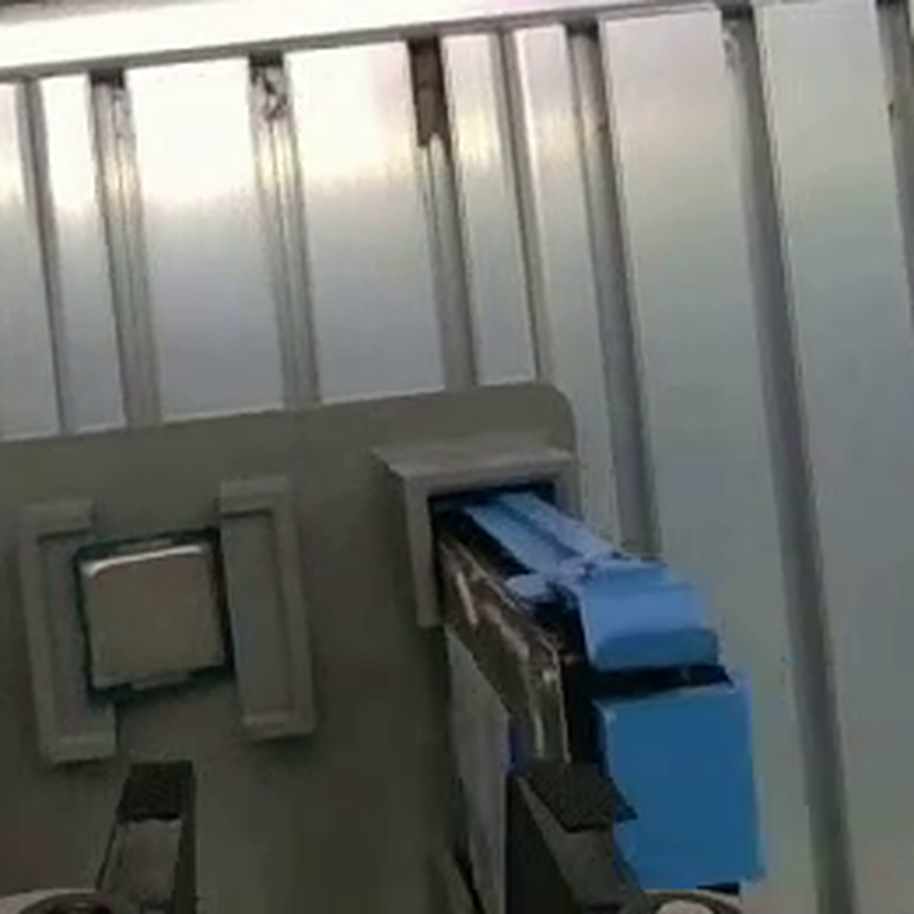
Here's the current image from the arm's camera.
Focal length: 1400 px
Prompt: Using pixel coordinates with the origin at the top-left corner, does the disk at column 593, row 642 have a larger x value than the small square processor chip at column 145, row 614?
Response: Yes

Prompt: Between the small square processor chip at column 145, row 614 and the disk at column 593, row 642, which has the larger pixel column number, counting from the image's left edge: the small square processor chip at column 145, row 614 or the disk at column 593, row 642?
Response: The disk

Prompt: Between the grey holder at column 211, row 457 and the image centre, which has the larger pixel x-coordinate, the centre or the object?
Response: The centre

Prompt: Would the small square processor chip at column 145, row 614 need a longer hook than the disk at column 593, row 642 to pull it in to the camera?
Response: Yes

